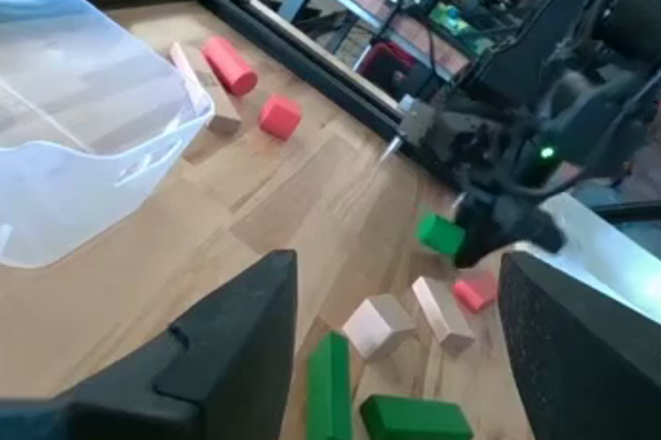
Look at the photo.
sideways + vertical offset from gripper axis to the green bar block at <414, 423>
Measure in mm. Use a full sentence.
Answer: You point straight at the green bar block at <414, 423> after moving 25 millimetres to the right and 204 millimetres down.
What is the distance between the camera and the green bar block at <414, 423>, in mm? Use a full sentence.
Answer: The camera sees the green bar block at <414, 423> at a depth of 361 millimetres.
